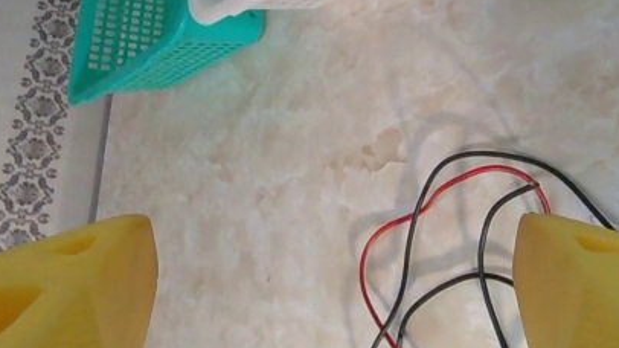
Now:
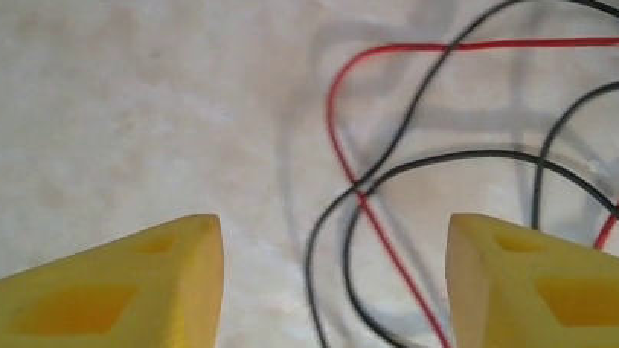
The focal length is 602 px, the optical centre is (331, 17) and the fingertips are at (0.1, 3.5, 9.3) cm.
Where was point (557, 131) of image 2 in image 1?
[483, 248]
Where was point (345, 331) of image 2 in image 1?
out of view
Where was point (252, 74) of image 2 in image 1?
[321, 272]
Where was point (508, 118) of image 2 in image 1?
[464, 250]
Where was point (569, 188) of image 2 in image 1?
[509, 290]
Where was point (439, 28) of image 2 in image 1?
[412, 201]
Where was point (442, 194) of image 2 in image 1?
[443, 323]
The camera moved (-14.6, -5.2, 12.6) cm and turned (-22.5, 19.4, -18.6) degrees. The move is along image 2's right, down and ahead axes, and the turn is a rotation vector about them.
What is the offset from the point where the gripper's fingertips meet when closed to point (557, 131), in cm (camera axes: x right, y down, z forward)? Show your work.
In image 1: (483, 248)
Lens distortion: small
Corrected for the turn = (483, 248) rotated by (22.5, -19.4, 18.6) degrees = (236, 3)
Parallax in x = 236 - 557 = -321 px
Pixels from centre = 236 - 331 = -95 px
Depth = (focal length * move right - pixels from centre * move ahead) / parallax = (602 * (-14.6) - (-95) * 12.6) / (-321) = (-8789.2 - (-1197)) / (-321) = -7592.2 / (-321) = 23.7 cm
Right of the camera = (x - centre x) * depth / focal length = (557 - 331) * 23.7 / 602 = 8.9 cm
Down from the camera = (y - centre y) * depth / focal length = (131 - 17) * 23.7 / 602 = 4.5 cm
Offset = (right, down, depth) - fingertips = (8.9, 4.5, 23.7) - (0.1, 3.5, 9.3) = (8.8, 1.0, 14.4) cm
Between the fingers? no
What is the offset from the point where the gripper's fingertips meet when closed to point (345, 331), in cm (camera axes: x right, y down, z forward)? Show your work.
In image 1: out of view, so can't triangulate
Depth ≈ 26.9 cm
Right of the camera ≈ 0.6 cm
Down from the camera ≈ 14.2 cm
Offset = (right, down, depth) - fingertips = (0.6, 14.2, 26.9) - (0.1, 3.5, 9.3) = (0.5, 10.7, 17.6) cm
Between the fingers? no
